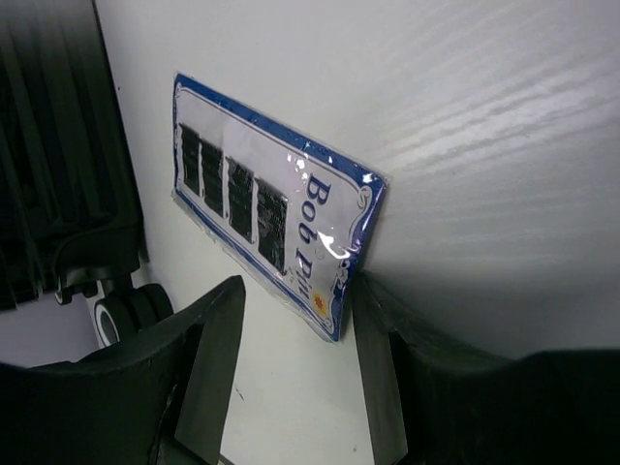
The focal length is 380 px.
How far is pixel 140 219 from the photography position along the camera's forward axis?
1.083ft

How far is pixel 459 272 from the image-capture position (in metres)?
0.113

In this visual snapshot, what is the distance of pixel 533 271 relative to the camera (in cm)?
9.8

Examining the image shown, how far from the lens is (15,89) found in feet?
0.905

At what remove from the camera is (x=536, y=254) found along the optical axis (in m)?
0.096

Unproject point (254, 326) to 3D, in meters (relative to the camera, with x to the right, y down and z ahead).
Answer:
(-0.033, 0.052, 0.217)

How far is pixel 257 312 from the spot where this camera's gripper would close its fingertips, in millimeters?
70

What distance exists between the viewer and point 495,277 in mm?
105

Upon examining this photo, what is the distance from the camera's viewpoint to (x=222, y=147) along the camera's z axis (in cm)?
19.9

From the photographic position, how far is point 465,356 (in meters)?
0.072

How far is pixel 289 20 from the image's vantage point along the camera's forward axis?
143 mm

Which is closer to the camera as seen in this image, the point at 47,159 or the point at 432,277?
the point at 432,277

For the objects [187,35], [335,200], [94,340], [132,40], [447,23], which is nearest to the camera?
[447,23]

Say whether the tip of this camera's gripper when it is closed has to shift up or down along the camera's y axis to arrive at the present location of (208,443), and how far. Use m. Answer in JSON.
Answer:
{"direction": "down", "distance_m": 0.034}

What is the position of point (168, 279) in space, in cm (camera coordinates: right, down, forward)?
(-11.7, 3.6, 31.1)

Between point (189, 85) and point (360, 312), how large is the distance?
0.161 meters

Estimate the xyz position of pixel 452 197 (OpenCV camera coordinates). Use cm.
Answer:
(4.0, -1.1, 11.0)

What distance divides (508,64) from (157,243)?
0.282m

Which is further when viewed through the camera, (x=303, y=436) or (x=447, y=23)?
(x=303, y=436)

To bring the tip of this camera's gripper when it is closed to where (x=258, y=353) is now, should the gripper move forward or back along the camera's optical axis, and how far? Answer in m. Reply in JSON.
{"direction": "forward", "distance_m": 0.071}

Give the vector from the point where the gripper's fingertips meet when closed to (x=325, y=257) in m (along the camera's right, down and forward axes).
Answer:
(0.011, -0.010, 0.007)

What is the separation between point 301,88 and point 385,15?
43 millimetres

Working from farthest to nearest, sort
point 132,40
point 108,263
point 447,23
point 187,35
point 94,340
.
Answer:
1. point 94,340
2. point 108,263
3. point 132,40
4. point 187,35
5. point 447,23

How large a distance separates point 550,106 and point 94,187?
323 millimetres

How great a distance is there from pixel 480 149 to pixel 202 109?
15.5 cm

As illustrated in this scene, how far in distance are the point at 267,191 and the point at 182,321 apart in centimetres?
9.1
